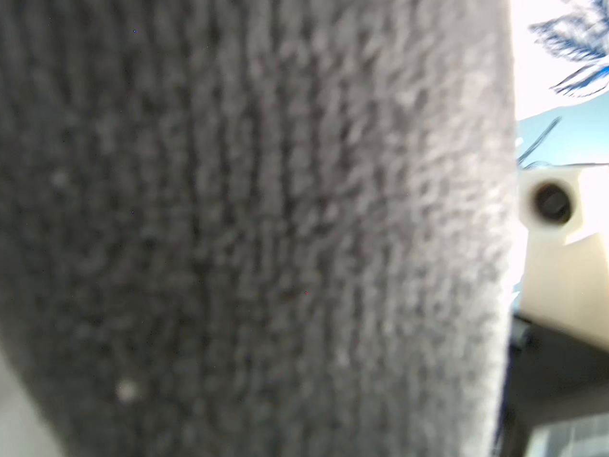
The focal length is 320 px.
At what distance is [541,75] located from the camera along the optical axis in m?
0.447

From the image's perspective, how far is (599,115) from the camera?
1.463ft

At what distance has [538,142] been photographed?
474 millimetres

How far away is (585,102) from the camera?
17.50 inches

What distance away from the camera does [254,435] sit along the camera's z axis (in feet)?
0.180

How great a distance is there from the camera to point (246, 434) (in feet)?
0.179

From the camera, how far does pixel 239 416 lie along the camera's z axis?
55mm

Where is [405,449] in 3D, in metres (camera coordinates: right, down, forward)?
(0.018, 0.037, 0.059)

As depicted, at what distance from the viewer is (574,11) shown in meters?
0.415

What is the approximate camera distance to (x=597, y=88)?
0.436 meters
